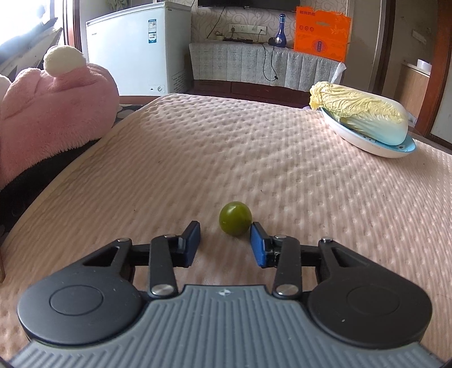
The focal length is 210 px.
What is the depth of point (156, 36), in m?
1.232
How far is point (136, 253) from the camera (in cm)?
9.1
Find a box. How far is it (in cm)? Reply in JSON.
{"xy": [322, 32], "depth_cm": 114.1}
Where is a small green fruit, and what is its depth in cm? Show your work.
Location: (236, 217)
Endpoints: (227, 233), (243, 203)
Apparent size = √((243 - 227)² + (233 - 203)²) = 34 px
Actual size ≈ 2.8 cm
Distance = focal length × actual size / apparent size = 210 × 2.8 / 34 = 17.3 cm
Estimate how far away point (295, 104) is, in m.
1.560
